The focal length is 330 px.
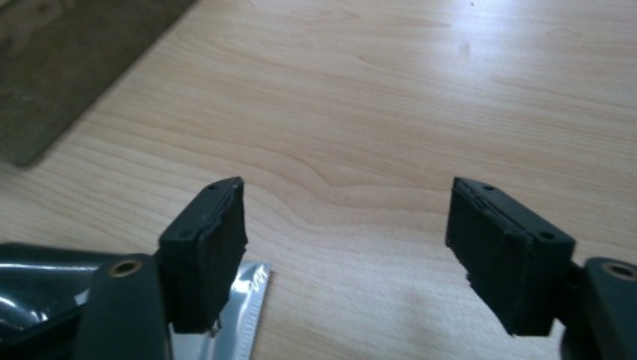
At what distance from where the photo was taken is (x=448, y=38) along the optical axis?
237mm

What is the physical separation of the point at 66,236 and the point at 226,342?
11.9 centimetres

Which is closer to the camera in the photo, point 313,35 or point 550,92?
point 550,92

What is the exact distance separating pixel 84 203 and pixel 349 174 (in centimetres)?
16.1

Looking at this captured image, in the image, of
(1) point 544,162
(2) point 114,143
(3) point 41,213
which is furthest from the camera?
(2) point 114,143

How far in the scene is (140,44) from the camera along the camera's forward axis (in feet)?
0.886

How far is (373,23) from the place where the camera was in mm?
258

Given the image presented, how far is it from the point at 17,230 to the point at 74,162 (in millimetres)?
50

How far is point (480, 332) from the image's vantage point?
134 mm

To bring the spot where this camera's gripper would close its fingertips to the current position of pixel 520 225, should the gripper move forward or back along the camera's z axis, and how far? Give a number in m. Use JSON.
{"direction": "back", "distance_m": 0.041}

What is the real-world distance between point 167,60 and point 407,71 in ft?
0.630

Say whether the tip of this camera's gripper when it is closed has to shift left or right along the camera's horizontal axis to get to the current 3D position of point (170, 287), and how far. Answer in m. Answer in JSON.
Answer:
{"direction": "left", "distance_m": 0.040}

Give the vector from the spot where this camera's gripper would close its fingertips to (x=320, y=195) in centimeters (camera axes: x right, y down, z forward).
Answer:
(-0.7, 0.2, 6.7)

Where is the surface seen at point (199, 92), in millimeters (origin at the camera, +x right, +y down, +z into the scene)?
(-88, -64, 240)

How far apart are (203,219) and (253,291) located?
0.087 metres

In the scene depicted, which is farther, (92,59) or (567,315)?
(92,59)

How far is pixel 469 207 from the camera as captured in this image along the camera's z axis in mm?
88

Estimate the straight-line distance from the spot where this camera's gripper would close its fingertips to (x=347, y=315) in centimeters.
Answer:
6.2

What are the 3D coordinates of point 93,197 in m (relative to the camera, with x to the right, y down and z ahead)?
(-0.137, 0.011, 0.199)

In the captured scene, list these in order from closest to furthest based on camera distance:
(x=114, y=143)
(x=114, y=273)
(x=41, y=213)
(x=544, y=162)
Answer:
1. (x=114, y=273)
2. (x=544, y=162)
3. (x=41, y=213)
4. (x=114, y=143)

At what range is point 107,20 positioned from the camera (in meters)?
0.240

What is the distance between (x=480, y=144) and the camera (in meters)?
0.184

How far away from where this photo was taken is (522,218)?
0.074 m

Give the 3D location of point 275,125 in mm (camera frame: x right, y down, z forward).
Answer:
(-27, -35, 212)

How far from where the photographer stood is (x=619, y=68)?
201 mm

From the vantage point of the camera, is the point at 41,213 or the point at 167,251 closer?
the point at 167,251

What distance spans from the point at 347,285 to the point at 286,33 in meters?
0.208
